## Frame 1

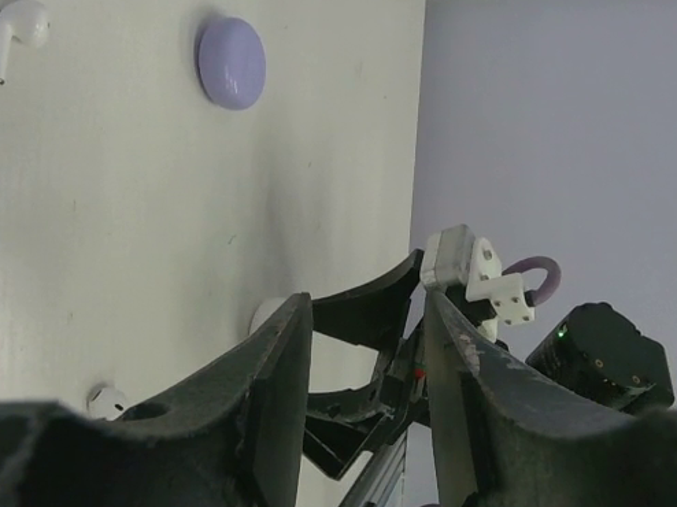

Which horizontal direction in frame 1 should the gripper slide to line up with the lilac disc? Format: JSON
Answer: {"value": "left"}
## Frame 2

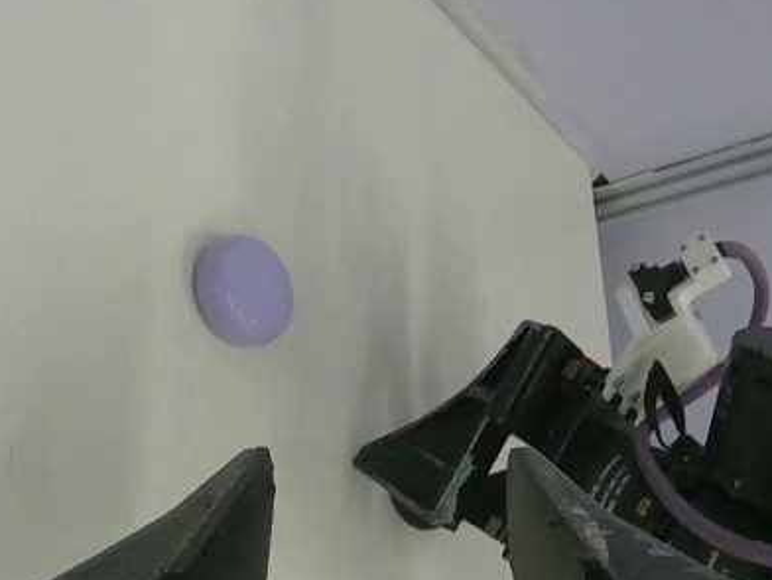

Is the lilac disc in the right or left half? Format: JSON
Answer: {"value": "left"}
